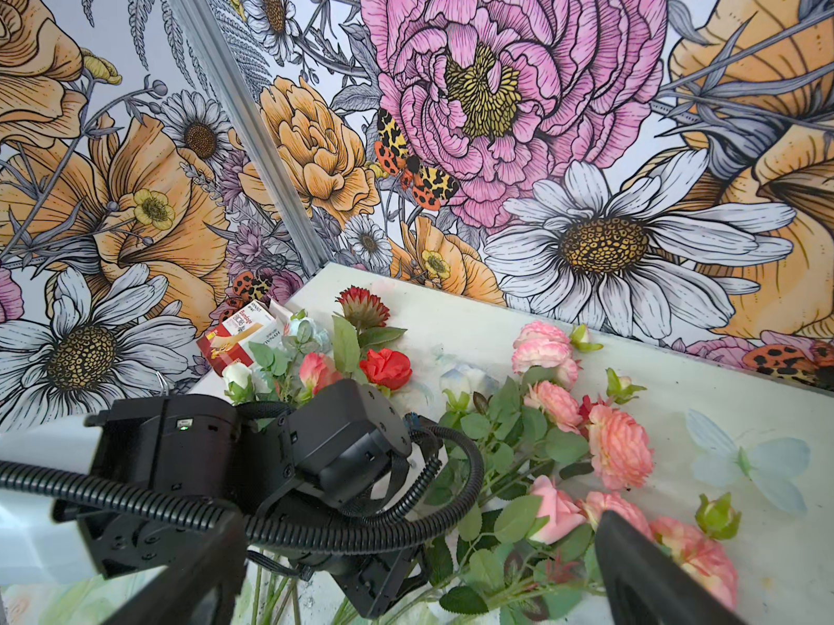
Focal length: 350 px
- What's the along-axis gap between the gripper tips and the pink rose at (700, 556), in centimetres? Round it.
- around 11 cm
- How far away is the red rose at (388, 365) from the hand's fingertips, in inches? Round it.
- around 16 in
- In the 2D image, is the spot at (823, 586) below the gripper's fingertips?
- yes
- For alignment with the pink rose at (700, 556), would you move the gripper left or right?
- right
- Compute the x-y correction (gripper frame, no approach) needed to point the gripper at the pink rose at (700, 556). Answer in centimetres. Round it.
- right 22 cm, then down 19 cm
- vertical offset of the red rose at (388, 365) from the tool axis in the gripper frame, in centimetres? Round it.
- down 18 cm
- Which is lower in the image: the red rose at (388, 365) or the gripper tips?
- the gripper tips
